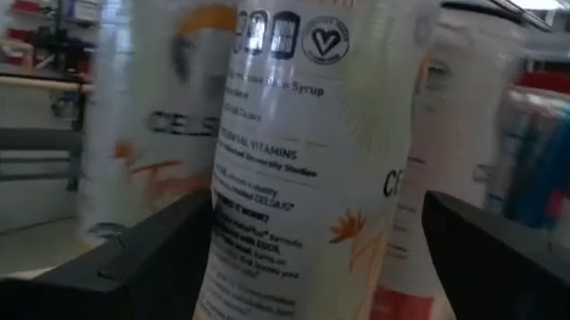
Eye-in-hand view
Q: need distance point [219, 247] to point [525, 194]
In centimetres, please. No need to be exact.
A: About 17 cm
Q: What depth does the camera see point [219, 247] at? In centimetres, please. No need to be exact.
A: About 10 cm
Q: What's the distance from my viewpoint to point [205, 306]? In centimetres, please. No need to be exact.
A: About 11 cm
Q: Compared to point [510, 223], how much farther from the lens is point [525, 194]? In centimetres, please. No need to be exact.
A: About 12 cm
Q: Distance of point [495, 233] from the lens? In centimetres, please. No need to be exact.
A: About 8 cm
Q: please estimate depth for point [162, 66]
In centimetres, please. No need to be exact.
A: About 13 cm
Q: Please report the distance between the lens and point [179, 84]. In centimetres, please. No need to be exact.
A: About 13 cm
